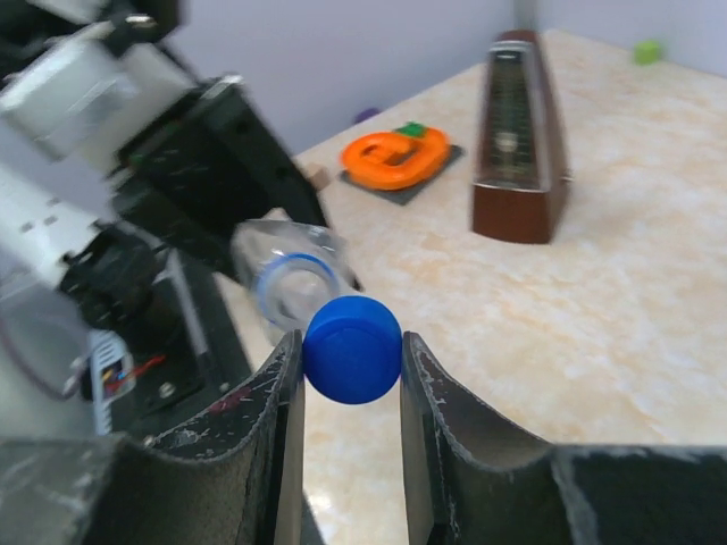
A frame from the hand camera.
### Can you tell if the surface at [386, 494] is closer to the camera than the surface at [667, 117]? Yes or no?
yes

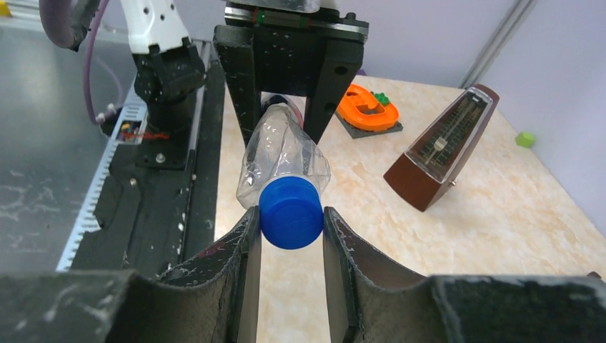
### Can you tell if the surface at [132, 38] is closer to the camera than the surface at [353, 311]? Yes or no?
no

